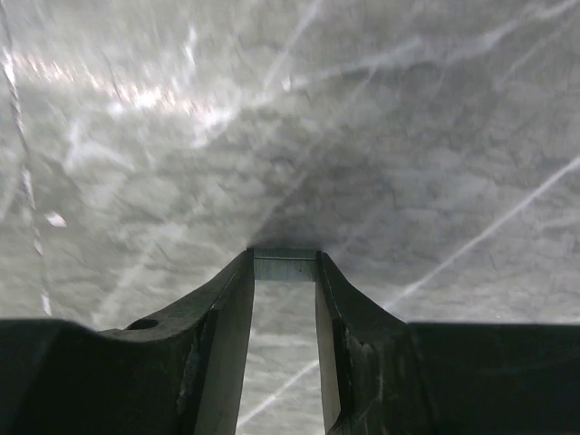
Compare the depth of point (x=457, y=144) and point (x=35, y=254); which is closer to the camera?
point (x=457, y=144)

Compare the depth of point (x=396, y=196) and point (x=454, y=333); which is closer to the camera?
point (x=454, y=333)

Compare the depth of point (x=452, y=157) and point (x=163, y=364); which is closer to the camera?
point (x=163, y=364)

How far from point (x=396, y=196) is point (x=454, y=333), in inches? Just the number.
4.2

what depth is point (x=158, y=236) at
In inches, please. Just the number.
5.7

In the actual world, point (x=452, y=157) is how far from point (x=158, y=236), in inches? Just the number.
4.6

